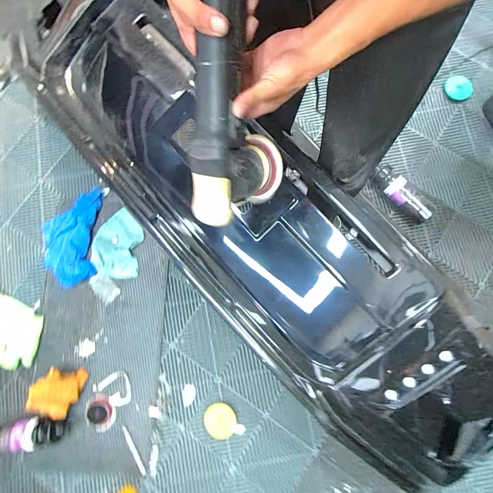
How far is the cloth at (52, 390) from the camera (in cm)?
97.6
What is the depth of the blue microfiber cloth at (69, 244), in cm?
108.0
